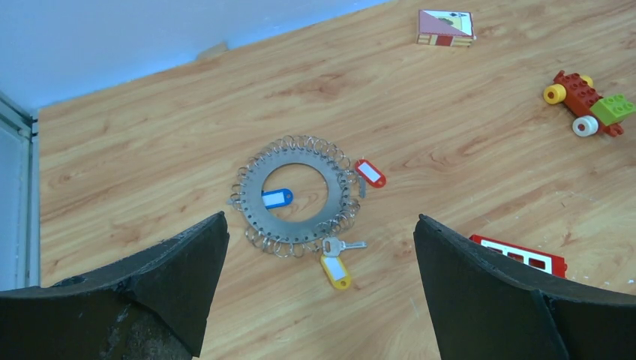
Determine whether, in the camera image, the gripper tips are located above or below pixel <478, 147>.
Below
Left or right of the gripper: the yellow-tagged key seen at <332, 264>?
Right
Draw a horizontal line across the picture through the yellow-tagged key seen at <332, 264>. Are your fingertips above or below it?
Above
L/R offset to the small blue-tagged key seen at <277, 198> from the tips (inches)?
Left by 2.3in
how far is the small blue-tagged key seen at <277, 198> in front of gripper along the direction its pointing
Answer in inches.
6.5in
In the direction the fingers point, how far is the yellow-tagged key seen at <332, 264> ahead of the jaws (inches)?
3.3in
